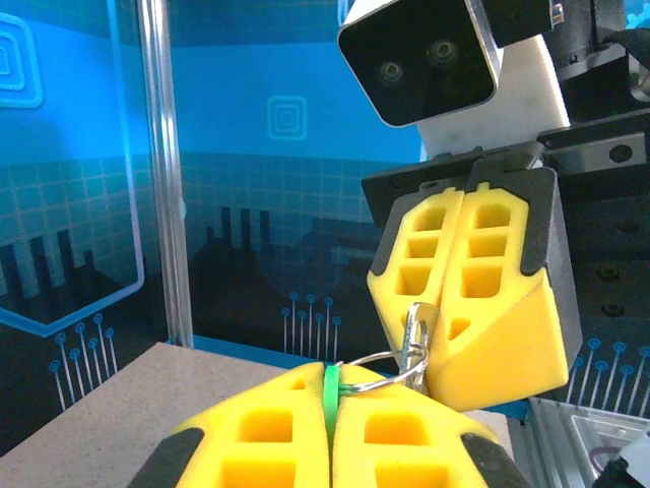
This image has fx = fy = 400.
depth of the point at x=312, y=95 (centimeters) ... 68.1
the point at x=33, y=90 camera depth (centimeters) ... 54.9
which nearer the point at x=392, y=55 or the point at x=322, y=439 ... point at x=322, y=439
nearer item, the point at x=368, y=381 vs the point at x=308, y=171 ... point at x=368, y=381
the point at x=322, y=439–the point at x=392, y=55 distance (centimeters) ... 11.2
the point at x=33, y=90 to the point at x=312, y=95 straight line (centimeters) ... 41.2
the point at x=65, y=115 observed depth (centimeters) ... 59.8
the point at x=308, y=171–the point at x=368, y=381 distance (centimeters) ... 66.4
